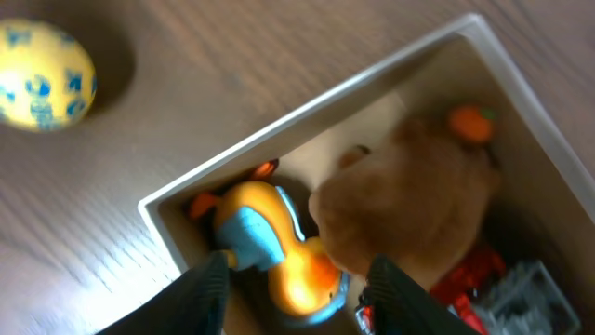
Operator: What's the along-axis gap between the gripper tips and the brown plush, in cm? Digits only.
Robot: 5.5
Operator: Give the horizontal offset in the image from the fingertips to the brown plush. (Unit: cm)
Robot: right: 5.0
